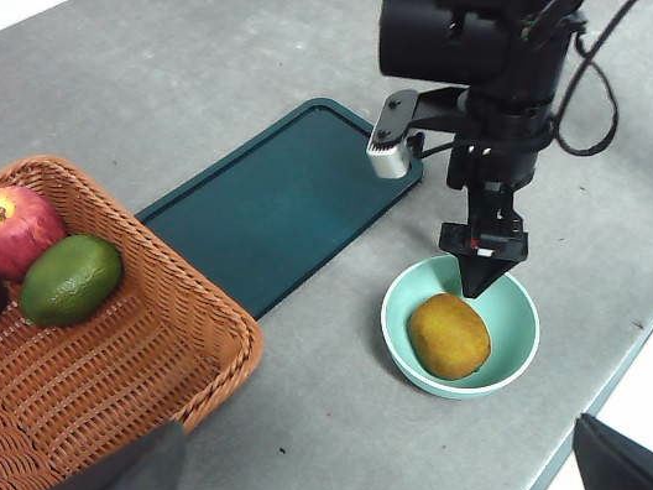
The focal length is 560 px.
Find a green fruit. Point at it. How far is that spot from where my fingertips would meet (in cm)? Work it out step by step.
Where the fingertips would meet: pixel (386, 432), depth ≈ 12.3 cm
Green fruit: pixel (77, 272), depth ≈ 43.0 cm
Forward = object depth - fingertip depth = 43.0 - 12.3 = 30.7 cm
Right of the fingertips ≈ -23.3 cm
Down from the fingertips ≈ -4.9 cm
Distance = √(forward² + right² + down²) = √(30.7² + (-23.3)² + (-4.9)²) = 38.9 cm
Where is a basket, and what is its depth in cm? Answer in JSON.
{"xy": [66, 395], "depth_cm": 43.0}
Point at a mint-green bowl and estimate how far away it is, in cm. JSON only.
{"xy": [505, 306], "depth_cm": 46.8}
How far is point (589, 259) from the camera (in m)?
0.532
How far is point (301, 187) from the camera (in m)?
0.560
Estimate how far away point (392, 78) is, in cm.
66.2
